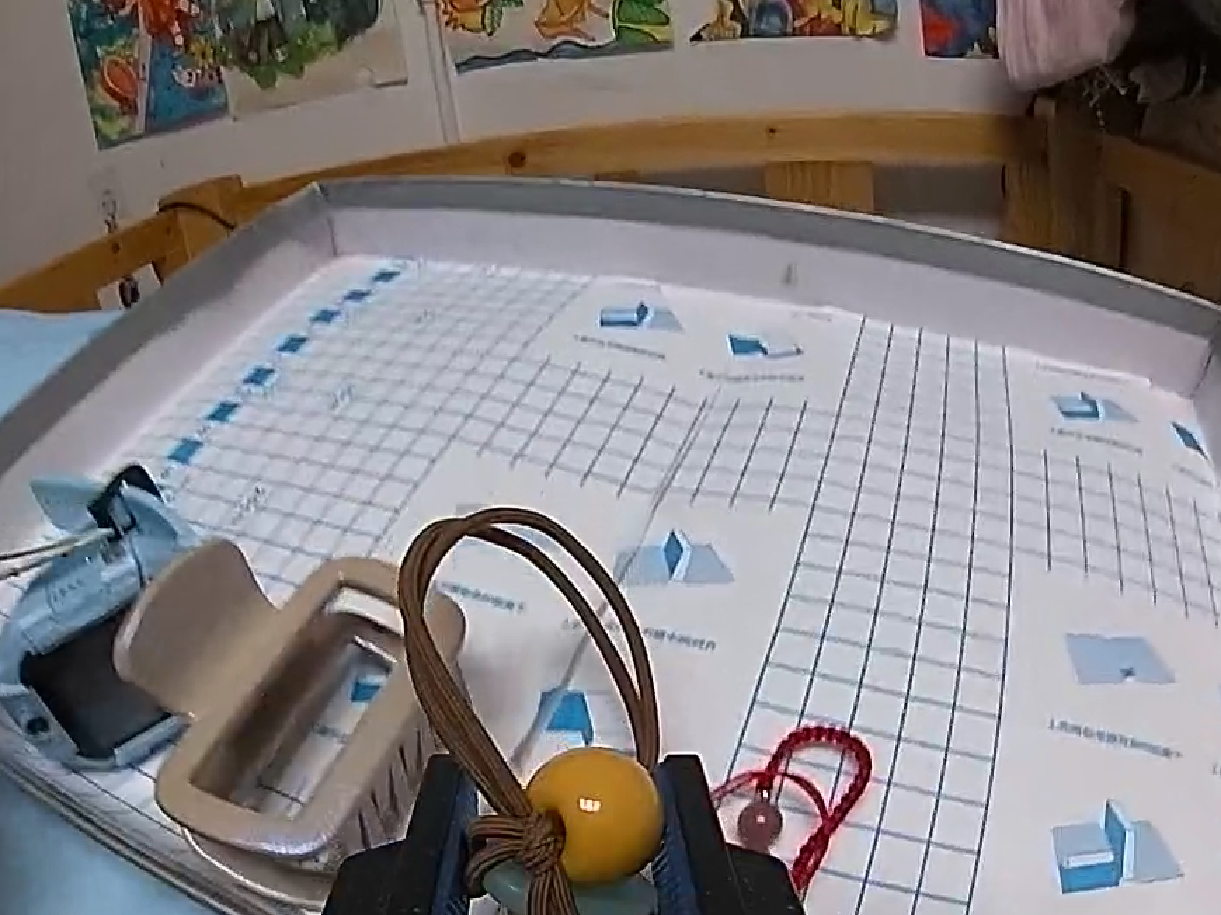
Operator: If the beige hair clip and the yellow bead at (592, 811) were towed in a line straight toward the camera, would the beige hair clip be in front?
Robot: No.
Operator: In a horizontally mirrored copy of this shot, the yellow bead at (592, 811) sits on which side of the beige hair clip, left or right?
Robot: Left.
Operator: When a scanner sweeps this picture from top to bottom, does it reach the watch later than the yellow bead at (592, 811)?
Robot: No.
Operator: An arm moving in from the image's right side grabs the first object it reaches horizontally. Which is it, the yellow bead at (592, 811) or the watch?
Robot: The yellow bead.
Operator: Turn the picture upside down. Is the watch now to the left or right of the beige hair clip?
Robot: Right.
